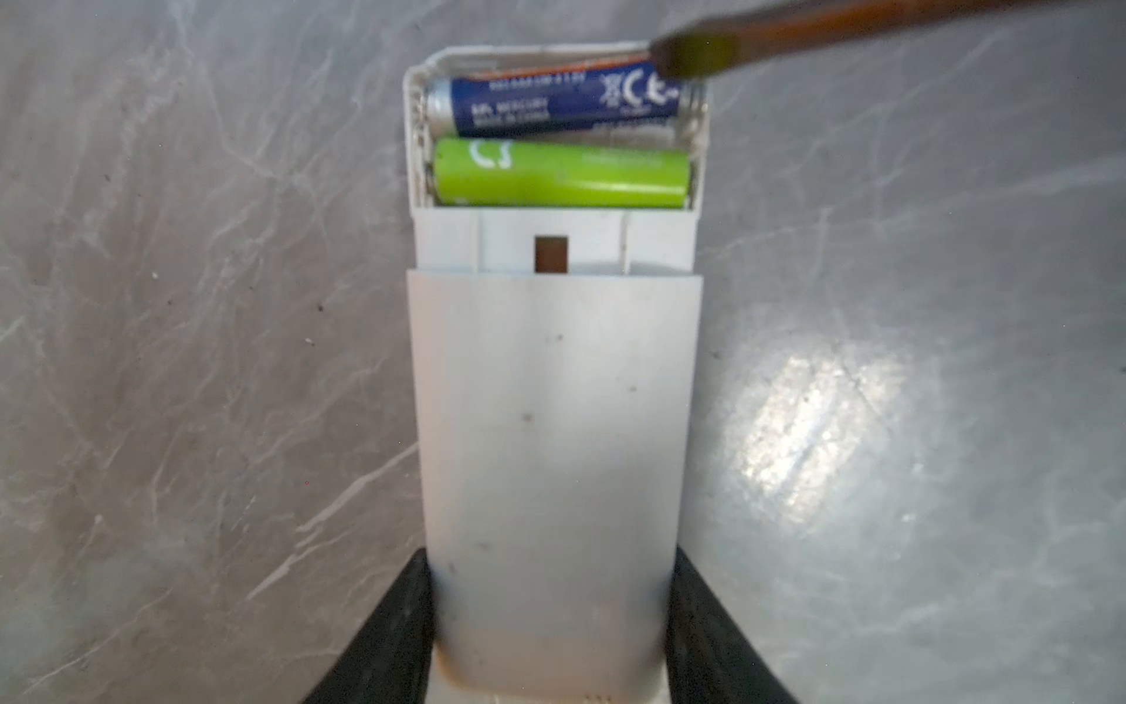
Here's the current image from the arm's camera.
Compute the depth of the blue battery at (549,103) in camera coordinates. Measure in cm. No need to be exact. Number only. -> 7
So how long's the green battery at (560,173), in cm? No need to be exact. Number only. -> 4
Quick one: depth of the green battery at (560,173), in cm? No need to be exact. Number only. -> 7
